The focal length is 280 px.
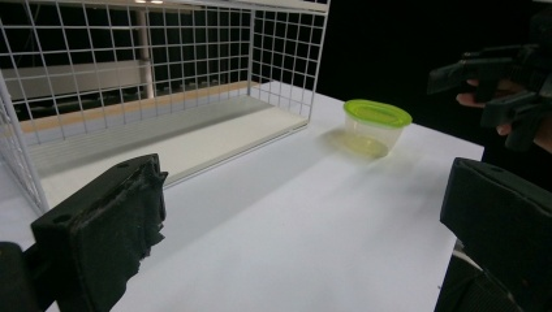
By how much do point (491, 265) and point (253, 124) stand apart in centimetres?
40.9

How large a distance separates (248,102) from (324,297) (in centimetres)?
40.7

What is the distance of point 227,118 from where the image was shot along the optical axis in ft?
1.53

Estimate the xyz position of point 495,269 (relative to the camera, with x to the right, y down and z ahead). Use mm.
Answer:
(56, 29, 72)

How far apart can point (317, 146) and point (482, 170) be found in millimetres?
374

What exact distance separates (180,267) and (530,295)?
8.67 inches

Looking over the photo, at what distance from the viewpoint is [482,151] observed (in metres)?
0.50

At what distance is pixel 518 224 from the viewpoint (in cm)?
6.6

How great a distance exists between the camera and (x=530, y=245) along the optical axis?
6.3cm

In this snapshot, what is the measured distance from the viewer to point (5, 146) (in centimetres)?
28.4

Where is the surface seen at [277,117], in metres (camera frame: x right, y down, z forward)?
(0.003, -0.068, 0.497)

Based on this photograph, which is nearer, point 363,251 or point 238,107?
point 363,251

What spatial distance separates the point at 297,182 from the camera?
354mm

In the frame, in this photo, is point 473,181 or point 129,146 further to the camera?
point 129,146

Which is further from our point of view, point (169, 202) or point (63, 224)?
point (169, 202)

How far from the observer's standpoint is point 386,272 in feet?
0.80

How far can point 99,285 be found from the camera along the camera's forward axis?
0.201 ft

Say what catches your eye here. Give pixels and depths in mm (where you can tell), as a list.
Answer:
- container [376,128]: 416 mm
- rack [280,59]
